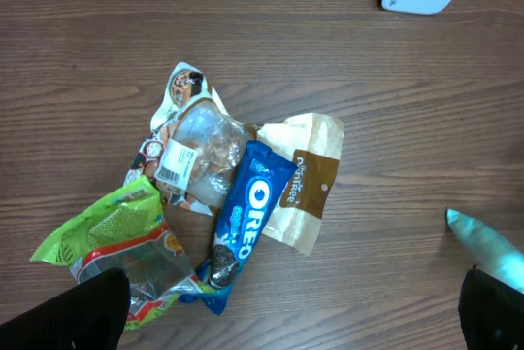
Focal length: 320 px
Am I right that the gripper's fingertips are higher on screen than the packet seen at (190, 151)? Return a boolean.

False

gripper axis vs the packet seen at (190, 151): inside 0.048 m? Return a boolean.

False

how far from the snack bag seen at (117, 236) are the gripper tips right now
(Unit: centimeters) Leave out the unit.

27.5

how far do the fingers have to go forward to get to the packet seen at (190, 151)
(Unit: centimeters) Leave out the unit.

23.8

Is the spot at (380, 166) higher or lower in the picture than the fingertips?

Higher

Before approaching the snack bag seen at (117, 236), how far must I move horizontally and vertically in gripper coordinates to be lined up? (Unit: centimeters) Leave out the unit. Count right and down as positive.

[-17.0, 11.8]

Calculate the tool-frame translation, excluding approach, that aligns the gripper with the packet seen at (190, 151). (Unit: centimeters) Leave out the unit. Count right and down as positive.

[-10.5, 5.0]

